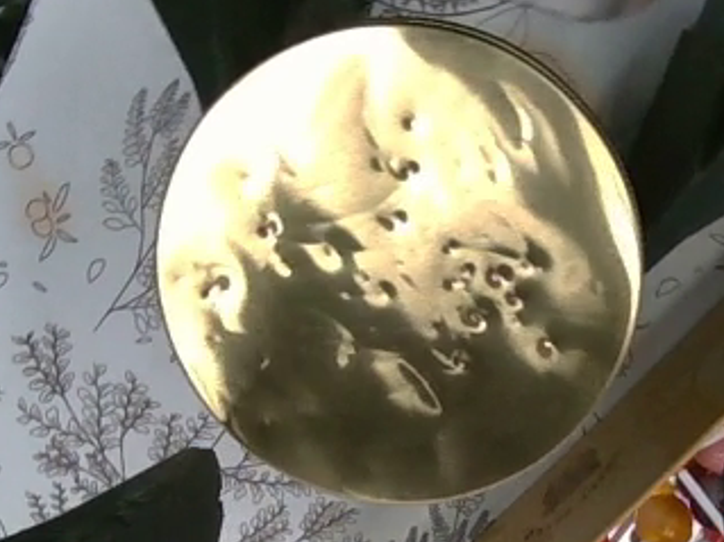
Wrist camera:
If I'm looking through this camera, how far away is the gold lid? 0.146m
Can you tell whether the gold lid is broader than 0.05m? Yes or no? Yes
